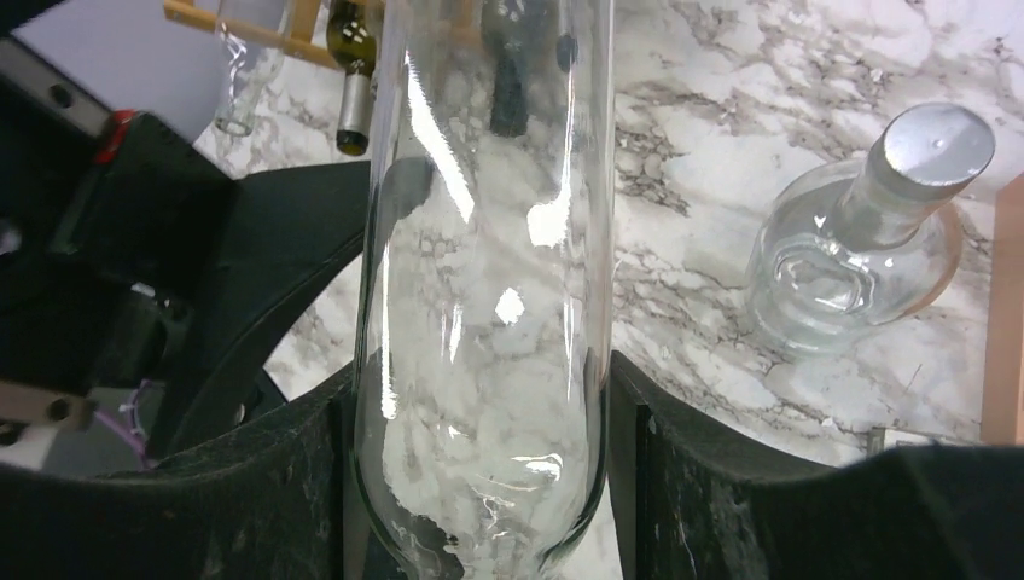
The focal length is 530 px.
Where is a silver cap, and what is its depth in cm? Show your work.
Location: (937, 148)
Edge pixels: (897, 117), (965, 185)
Apparent size = √((965 − 897)² + (185 − 117)²) = 96 px
Actual size ≈ 3.3 cm
Distance = focal length × actual size ÷ apparent size = 530 × 3.3 ÷ 96 = 18.2 cm
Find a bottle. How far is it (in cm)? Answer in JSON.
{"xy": [483, 278], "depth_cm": 11.0}
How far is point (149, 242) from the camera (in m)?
0.157
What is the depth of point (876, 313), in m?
0.265
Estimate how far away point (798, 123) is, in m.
0.430
